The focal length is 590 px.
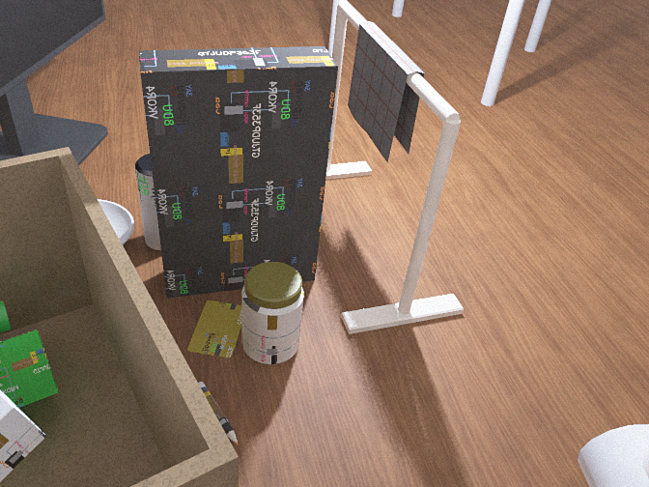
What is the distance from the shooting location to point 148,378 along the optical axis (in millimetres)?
501

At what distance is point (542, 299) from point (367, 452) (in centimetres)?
35.7

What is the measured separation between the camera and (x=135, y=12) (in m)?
1.52

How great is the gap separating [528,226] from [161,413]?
670 mm

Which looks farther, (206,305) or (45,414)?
(206,305)

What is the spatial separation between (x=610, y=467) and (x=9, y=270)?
608 mm

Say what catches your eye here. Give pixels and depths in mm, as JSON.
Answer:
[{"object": "box", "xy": [238, 159], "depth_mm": 647}, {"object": "jar", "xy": [271, 312], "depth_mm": 628}]

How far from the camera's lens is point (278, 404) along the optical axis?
2.122 feet

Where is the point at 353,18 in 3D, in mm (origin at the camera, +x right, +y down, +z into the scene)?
(38, -296, 774)

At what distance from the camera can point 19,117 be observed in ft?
3.04

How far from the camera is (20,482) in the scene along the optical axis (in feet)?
1.80

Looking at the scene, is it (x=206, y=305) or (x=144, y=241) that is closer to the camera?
(x=206, y=305)

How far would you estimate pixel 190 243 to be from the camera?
704mm

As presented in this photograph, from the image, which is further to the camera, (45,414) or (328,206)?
(328,206)

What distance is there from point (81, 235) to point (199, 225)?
0.435 feet

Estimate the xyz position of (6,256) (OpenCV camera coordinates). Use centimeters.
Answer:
(-34.4, 1.4, 62.5)

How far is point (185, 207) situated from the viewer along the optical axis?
669mm

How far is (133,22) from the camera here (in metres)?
1.46
